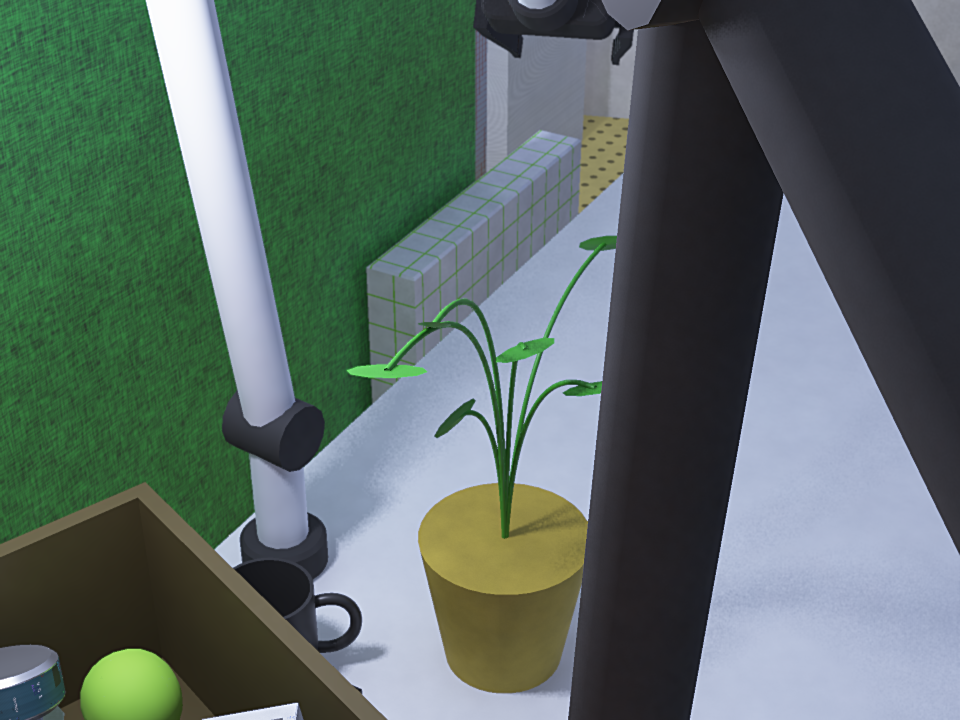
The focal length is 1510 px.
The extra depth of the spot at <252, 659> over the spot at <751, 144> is 508 mm.
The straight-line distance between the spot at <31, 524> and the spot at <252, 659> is 699 mm.
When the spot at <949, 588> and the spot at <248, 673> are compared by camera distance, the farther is the spot at <949, 588>.
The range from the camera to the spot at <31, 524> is 1687 mm.
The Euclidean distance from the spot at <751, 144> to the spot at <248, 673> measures 666 mm.
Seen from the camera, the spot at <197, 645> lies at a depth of 1161 mm.
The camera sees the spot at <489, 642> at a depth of 1171 mm.
